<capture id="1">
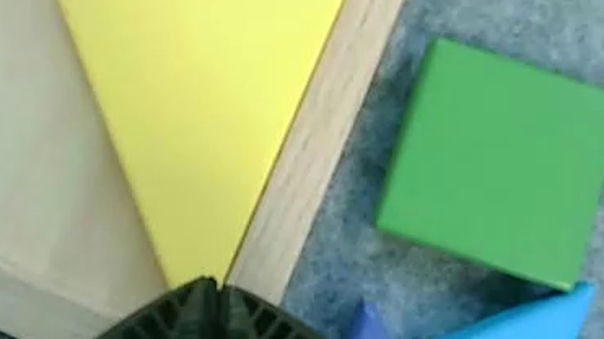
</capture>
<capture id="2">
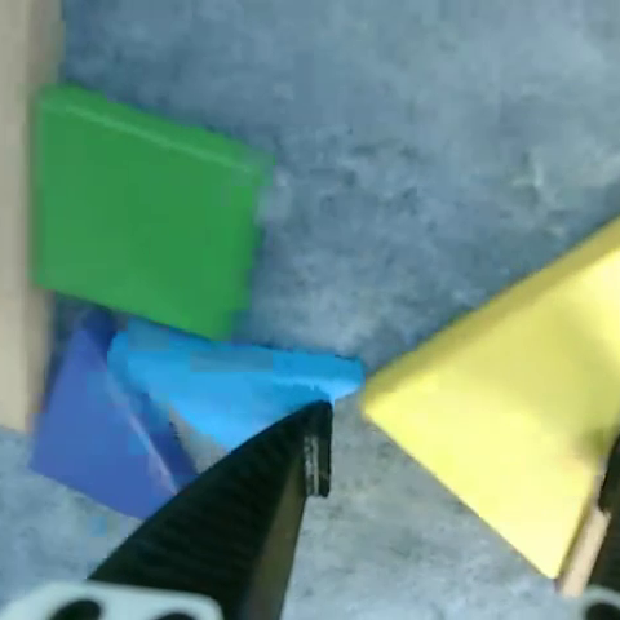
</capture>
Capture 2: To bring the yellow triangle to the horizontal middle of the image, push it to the left.
